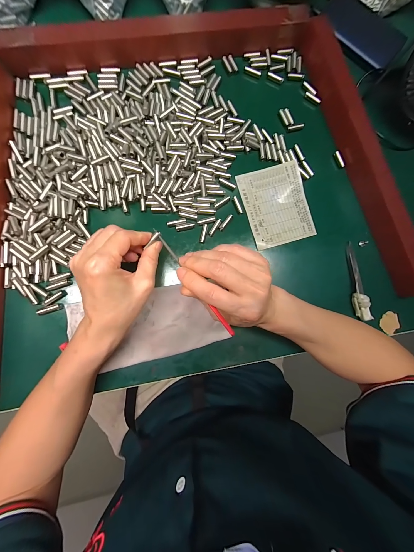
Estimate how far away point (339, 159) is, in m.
0.33
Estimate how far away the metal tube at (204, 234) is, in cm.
29.4
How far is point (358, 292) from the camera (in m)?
0.30
